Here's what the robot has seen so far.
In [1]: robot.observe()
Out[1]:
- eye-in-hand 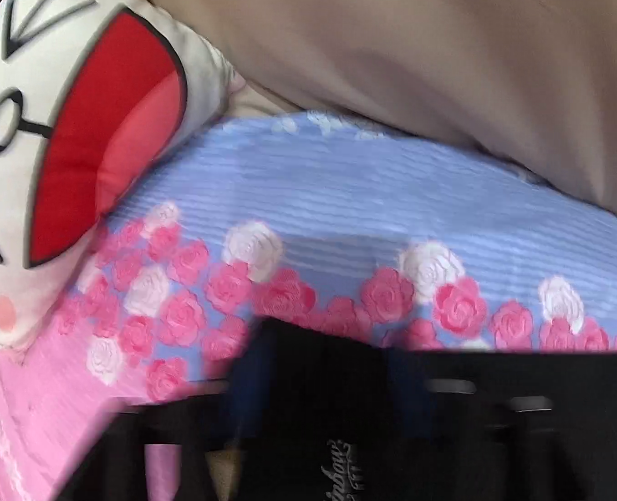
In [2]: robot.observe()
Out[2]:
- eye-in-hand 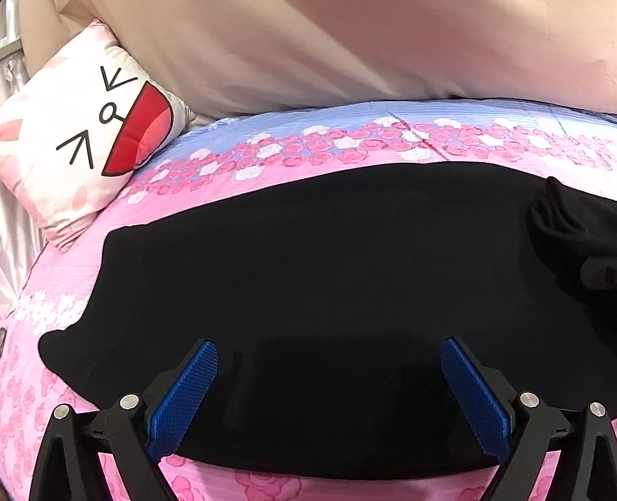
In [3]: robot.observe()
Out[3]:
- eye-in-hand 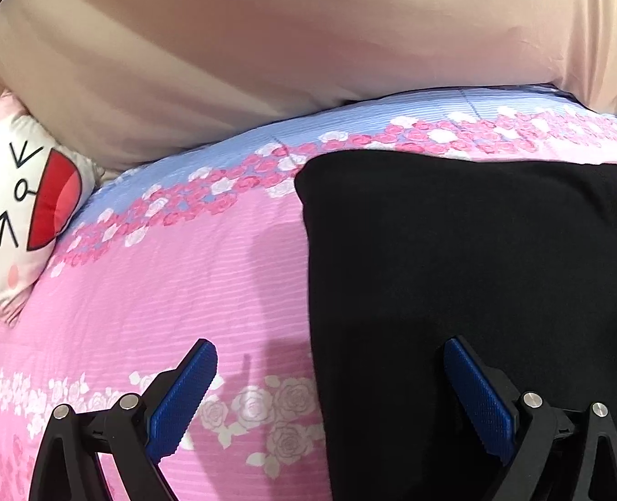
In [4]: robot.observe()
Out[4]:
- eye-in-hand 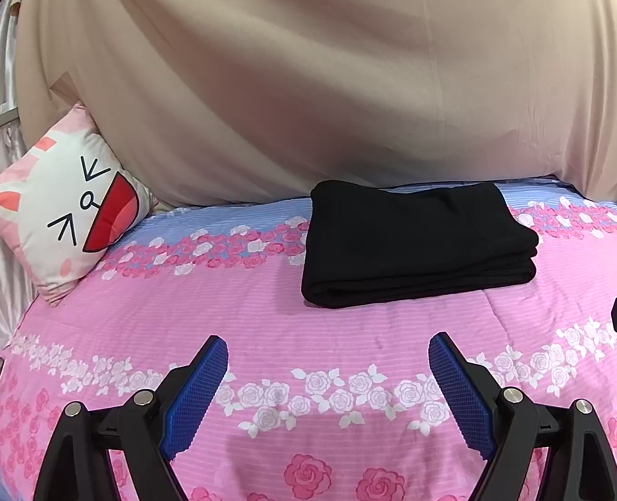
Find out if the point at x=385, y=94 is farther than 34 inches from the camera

no

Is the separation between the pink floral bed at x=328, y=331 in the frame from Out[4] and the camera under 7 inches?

no

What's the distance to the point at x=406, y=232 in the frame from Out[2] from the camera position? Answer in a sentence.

Relative to the camera, the point at x=406, y=232 in the frame from Out[2] sits at a depth of 6.7 inches.

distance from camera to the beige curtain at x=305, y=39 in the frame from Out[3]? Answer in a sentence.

The beige curtain at x=305, y=39 in the frame from Out[3] has a depth from the camera of 11.1 inches.

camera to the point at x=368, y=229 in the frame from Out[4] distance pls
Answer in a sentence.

The point at x=368, y=229 in the frame from Out[4] has a depth from the camera of 13.6 inches.

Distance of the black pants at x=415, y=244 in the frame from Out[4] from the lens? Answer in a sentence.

In camera coordinates, the black pants at x=415, y=244 in the frame from Out[4] has a depth of 12.4 inches.

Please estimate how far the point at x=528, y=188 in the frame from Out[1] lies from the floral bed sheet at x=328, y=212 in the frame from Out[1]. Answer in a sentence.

The 3D distance between the point at x=528, y=188 in the frame from Out[1] and the floral bed sheet at x=328, y=212 in the frame from Out[1] comes to 6.1 inches.

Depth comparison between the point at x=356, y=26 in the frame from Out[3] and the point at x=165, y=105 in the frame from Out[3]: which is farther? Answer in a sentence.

In terms of distance to the camera, between the point at x=356, y=26 in the frame from Out[3] and the point at x=165, y=105 in the frame from Out[3] the larger belongs to the point at x=165, y=105 in the frame from Out[3].

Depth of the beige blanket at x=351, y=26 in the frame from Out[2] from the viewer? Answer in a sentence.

The distance between the lens and the beige blanket at x=351, y=26 in the frame from Out[2] is 12.0 inches.

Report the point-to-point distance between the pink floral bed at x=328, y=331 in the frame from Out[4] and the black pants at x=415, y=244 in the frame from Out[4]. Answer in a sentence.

Measured in 3D, the distance from the pink floral bed at x=328, y=331 in the frame from Out[4] to the black pants at x=415, y=244 in the frame from Out[4] is 5.5 inches.

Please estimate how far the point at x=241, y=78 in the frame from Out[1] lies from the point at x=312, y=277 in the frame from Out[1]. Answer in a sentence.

The distance separating the point at x=241, y=78 in the frame from Out[1] and the point at x=312, y=277 in the frame from Out[1] is roughly 7.4 inches.

